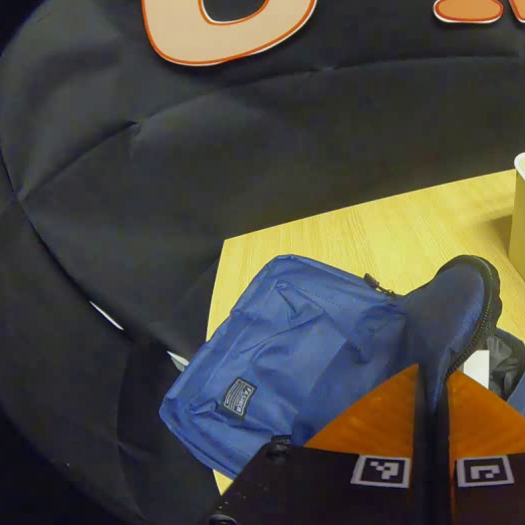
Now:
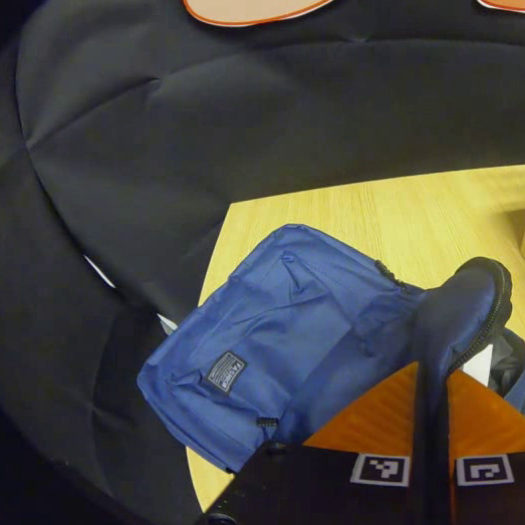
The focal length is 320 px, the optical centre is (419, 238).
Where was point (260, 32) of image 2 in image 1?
[231, 69]
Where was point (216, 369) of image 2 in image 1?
[229, 396]
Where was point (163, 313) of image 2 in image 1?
[173, 350]
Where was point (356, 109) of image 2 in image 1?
[333, 136]
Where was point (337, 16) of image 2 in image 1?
[303, 46]
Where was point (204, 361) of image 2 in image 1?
[218, 390]
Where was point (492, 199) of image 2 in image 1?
[476, 209]
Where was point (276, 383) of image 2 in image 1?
[285, 402]
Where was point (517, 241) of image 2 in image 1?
[504, 248]
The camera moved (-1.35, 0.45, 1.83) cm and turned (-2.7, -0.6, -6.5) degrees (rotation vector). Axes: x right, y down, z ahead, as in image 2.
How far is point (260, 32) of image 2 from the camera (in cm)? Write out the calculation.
Same point in image 1: (231, 69)
Lens distortion: too large to triangulate
Depth ≈ 33.4 cm
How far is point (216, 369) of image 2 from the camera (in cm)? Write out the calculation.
Same point in image 1: (229, 396)
Lens distortion: too large to triangulate
Depth ≈ 24.1 cm
